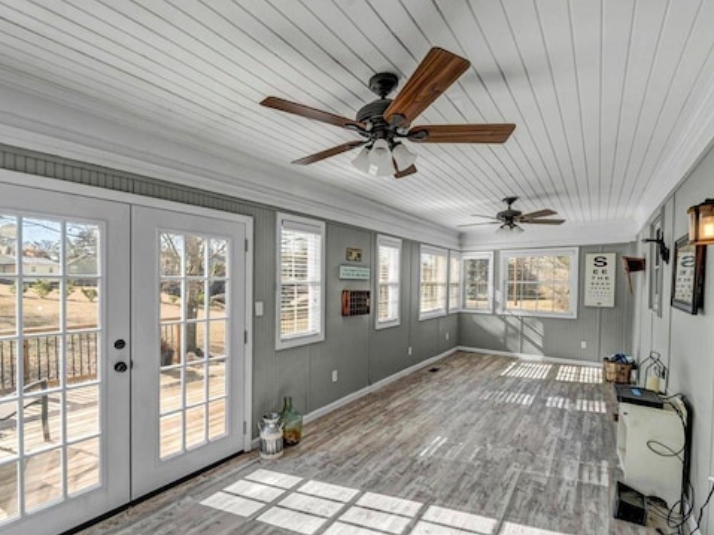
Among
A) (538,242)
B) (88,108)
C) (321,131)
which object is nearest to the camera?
(88,108)

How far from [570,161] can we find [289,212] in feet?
8.53

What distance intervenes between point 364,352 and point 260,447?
83.0 inches

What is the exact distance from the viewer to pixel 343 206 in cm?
477

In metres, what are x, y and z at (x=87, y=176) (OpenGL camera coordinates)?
(-1.66, 0.56, -2.46)

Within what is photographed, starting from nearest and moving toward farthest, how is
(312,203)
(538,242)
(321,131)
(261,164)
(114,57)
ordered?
(114,57) < (321,131) < (261,164) < (312,203) < (538,242)

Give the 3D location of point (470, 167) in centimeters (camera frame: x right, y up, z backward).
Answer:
(102, 90, -376)

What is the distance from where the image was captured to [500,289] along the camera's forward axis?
825cm

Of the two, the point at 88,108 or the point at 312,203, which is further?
the point at 312,203

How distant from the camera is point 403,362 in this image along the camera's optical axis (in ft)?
21.0

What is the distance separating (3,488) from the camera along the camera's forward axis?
204cm

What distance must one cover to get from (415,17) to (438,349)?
6.75 metres

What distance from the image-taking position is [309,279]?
4423 mm

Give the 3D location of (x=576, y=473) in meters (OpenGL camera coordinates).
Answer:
(1.76, -1.66, -3.26)

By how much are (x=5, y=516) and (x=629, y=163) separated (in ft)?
16.7

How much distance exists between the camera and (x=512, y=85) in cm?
224

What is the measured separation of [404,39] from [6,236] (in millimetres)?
2228

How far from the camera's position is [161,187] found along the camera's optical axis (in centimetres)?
290

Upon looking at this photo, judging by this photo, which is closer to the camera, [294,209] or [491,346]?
[294,209]

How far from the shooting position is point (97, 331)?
247 cm

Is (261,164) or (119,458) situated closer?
(119,458)

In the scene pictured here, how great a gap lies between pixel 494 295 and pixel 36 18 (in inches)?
314

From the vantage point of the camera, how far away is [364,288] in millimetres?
5339
